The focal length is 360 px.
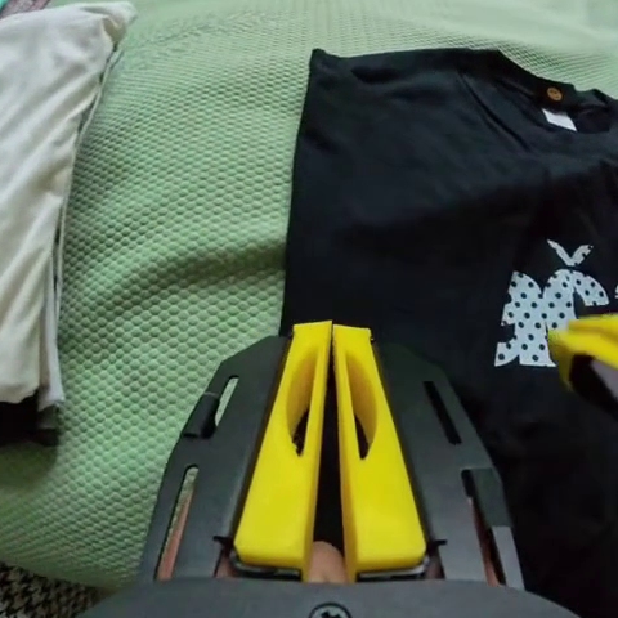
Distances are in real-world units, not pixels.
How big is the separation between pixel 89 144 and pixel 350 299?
29.5cm

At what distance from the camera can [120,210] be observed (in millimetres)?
280

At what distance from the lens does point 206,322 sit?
0.858 feet

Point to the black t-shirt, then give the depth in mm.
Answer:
(448, 198), 283 mm

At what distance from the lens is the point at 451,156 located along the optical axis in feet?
1.005

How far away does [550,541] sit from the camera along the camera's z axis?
19.9 centimetres

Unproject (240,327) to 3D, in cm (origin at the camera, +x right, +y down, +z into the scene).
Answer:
(-5.0, 1.3, 26.2)

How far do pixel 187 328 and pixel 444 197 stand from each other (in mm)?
230

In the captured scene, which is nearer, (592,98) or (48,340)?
(48,340)

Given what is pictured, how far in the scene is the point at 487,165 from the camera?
1.000ft

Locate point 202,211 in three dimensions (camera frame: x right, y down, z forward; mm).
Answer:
(-85, -78, 281)

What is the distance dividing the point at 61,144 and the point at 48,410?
0.632 feet

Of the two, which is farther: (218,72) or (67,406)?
(218,72)

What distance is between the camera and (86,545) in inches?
8.56

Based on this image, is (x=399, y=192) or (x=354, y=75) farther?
(x=354, y=75)

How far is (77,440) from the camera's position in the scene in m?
0.233

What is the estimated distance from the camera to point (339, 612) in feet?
0.145

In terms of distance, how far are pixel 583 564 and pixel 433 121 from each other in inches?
16.60

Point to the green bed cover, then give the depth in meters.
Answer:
(191,147), 0.301 meters
